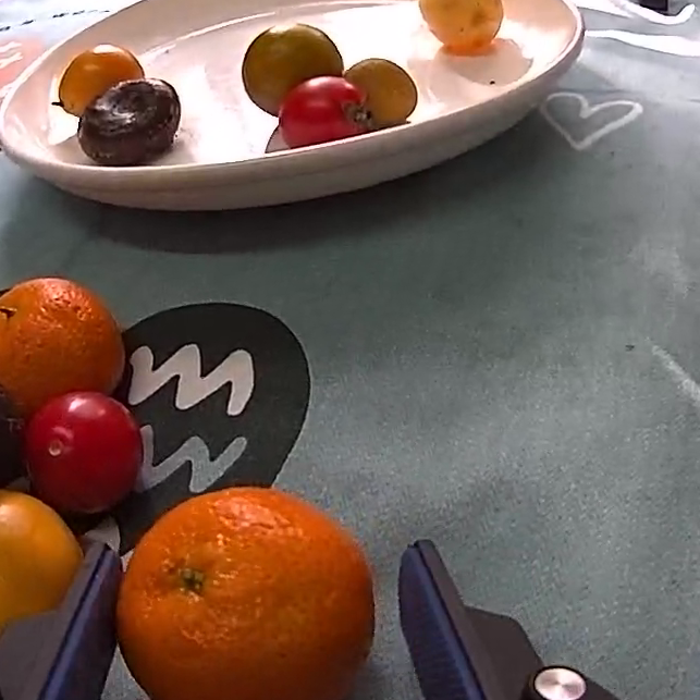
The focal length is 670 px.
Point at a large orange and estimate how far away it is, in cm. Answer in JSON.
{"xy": [247, 590], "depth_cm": 10.0}
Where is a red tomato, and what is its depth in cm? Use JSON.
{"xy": [84, 438], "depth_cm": 14.6}
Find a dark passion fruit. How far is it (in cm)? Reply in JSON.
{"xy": [132, 118], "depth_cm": 23.8}
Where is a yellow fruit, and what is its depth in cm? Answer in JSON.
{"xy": [458, 5], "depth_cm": 24.4}
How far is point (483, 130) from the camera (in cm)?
18.7
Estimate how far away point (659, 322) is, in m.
0.152
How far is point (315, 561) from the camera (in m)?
0.104
